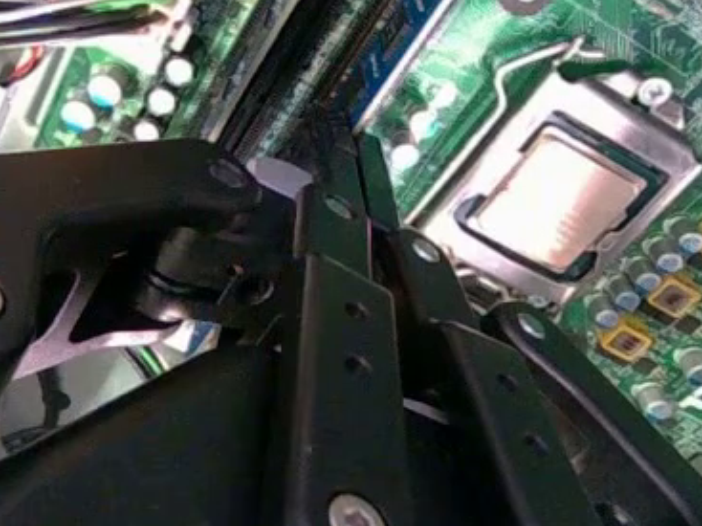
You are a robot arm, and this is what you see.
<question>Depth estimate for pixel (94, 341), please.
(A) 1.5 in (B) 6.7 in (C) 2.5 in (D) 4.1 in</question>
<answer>(D)</answer>
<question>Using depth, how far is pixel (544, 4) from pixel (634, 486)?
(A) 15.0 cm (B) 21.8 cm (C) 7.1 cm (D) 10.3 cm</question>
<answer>(D)</answer>
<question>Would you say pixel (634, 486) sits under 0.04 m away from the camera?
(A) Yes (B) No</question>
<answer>(B)</answer>
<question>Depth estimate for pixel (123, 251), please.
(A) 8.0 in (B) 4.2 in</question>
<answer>(B)</answer>
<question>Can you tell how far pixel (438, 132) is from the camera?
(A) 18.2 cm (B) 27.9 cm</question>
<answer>(A)</answer>
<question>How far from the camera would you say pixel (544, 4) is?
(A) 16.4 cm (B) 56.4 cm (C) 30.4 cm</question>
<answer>(A)</answer>
